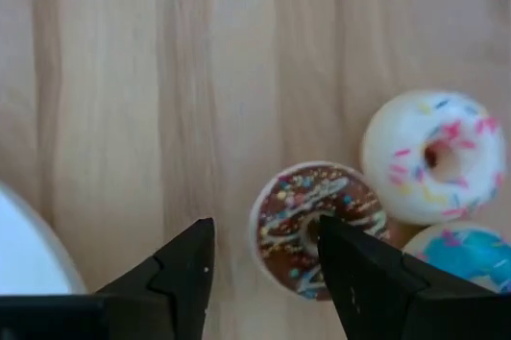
1. Does the white donut seen at (432, 155) need to be pushed right or left to be horizontally centred in the photo?
A. left B. right
A.
2. Suppose the gripper doesn't move. Would the small brown donut seen at (318, 228) need to move left to come in line with it?
A. Yes B. No
A.
3. Toward the small brown donut seen at (318, 228), does the white donut seen at (432, 155) need to move up or down in the image?
A. up B. down
B.
